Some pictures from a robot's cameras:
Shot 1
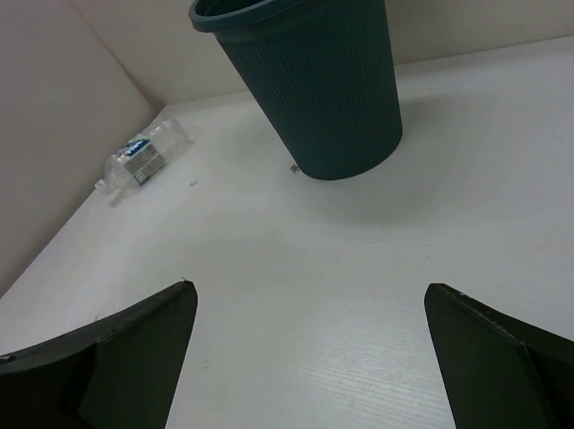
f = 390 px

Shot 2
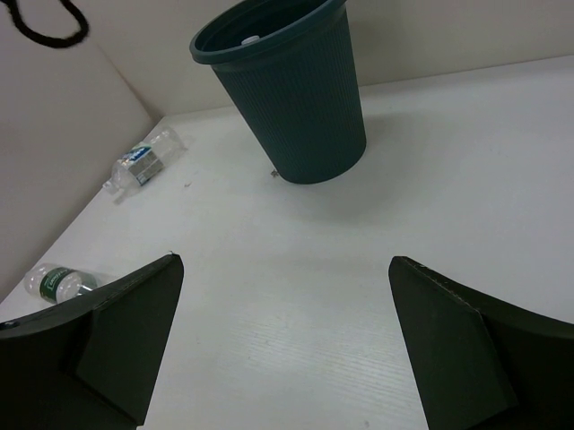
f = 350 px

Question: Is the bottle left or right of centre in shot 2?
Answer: Left.

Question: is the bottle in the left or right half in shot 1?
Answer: Left.

